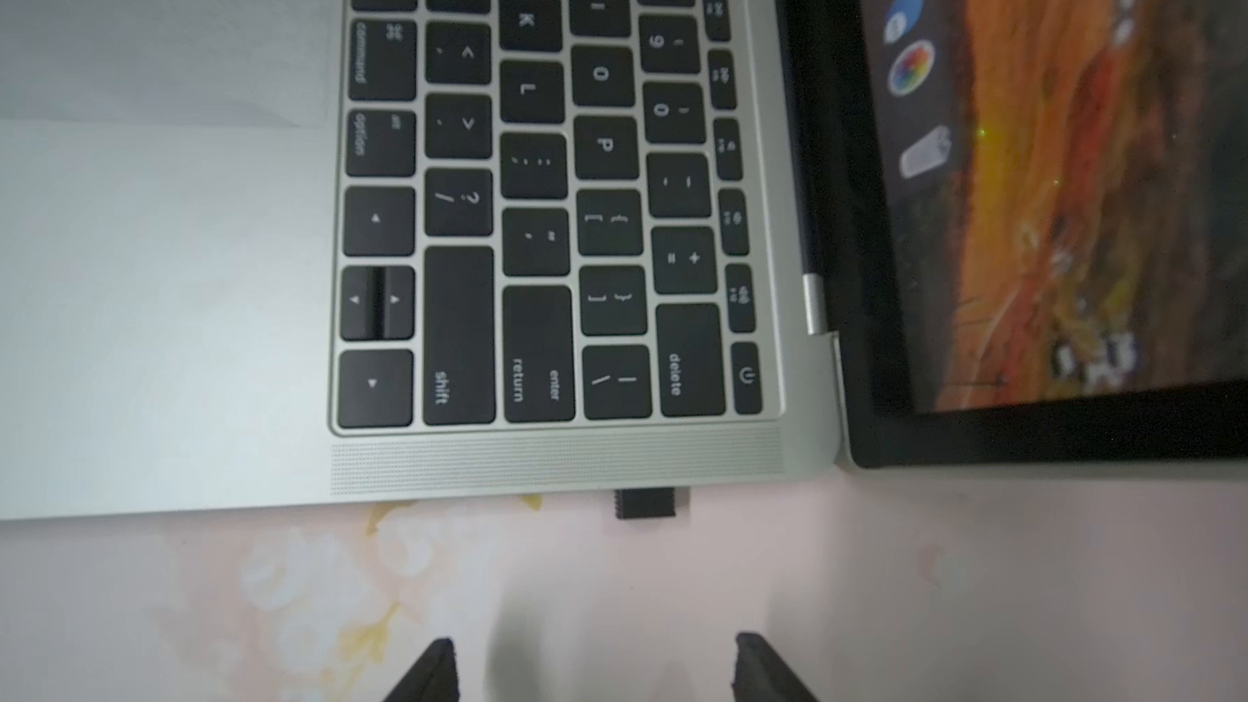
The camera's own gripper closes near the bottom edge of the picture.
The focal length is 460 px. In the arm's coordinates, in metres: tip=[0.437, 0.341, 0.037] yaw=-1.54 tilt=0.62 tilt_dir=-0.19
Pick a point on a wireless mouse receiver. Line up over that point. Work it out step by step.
Wireless mouse receiver: at (644, 504)
Spot straight below the gripper: (583, 630)
Gap right in the image ~ 0.014 m
Gap up in the image ~ 0.030 m
Image right, in the arm's axes = (cos(yaw), sin(yaw)) = (cos(-1.54), sin(-1.54)) = (0.031, -1.000)
Image up, in the arm's axes = (-sin(yaw), cos(yaw)) = (1.000, 0.031)
Move = gap right * image right + gap up * image up = 0.014 * (0.031, -1.000) + 0.030 * (1.000, 0.031) = (0.030, -0.013) m
Goal = tip + move = (0.437, 0.341) + (0.030, -0.013) = (0.467, 0.328) m
Distance to move = sqrt(0.030**2 + (-0.013)**2) = 0.033 m
Lined up before the move (within 0.02 m)? 0.033 >= 0.02, so no
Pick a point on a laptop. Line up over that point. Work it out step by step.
Laptop: at (153, 317)
Spot straight below the gripper: (583, 630)
Gap right in the image ~ -0.100 m
Gap up in the image ~ 0.068 m
Image right, in the arm's axes = (cos(yaw), sin(yaw)) = (cos(-1.54), sin(-1.54)) = (0.031, -1.000)
Image up, in the arm's axes = (-sin(yaw), cos(yaw)) = (1.000, 0.031)
Move = gap right * image right + gap up * image up = -0.100 * (0.031, -1.000) + 0.068 * (1.000, 0.031) = (0.065, 0.102) m
Goal = tip + move = (0.437, 0.341) + (0.065, 0.102) = (0.502, 0.443) m
Distance to move = sqrt(0.065**2 + 0.102**2) = 0.121 m
Lined up before the move (within 0.02 m)? 0.121 >= 0.02, so no
